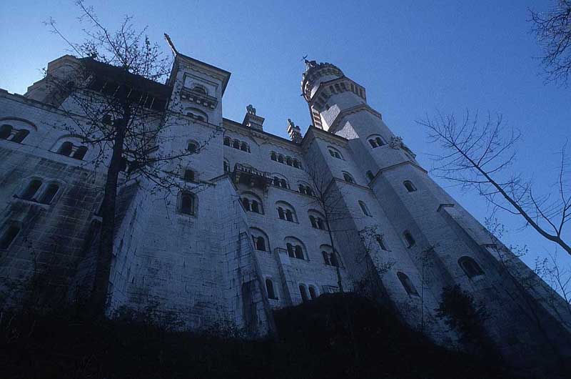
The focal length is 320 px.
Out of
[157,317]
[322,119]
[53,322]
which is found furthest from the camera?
[322,119]

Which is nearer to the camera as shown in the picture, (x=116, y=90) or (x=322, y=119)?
(x=116, y=90)

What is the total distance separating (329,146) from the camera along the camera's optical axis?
3228 cm

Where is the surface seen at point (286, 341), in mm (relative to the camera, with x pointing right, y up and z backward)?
(41, -5838, -12133)

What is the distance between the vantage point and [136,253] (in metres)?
11.9

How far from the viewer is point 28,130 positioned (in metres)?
16.3

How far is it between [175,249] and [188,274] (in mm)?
1308

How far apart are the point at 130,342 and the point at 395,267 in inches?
638

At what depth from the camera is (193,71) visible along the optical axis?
101ft

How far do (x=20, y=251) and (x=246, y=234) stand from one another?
26.4 ft

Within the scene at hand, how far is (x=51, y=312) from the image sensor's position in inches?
329

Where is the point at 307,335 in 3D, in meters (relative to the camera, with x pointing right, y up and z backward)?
(0.88, -5.90, -12.80)

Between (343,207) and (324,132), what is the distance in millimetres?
11670

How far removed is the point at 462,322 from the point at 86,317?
51.1 feet

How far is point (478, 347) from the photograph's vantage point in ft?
50.4

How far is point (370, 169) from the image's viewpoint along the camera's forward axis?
95.0ft

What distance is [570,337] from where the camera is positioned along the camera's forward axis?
1364 centimetres

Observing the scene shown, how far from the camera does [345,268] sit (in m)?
21.1

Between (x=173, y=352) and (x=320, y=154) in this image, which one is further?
(x=320, y=154)

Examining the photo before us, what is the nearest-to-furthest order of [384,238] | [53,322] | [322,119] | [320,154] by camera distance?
1. [53,322]
2. [384,238]
3. [320,154]
4. [322,119]

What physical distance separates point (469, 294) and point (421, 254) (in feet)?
13.6

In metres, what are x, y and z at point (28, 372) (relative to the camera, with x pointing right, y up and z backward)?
(-4.69, -3.32, -5.75)

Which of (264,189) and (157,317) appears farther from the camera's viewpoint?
(264,189)
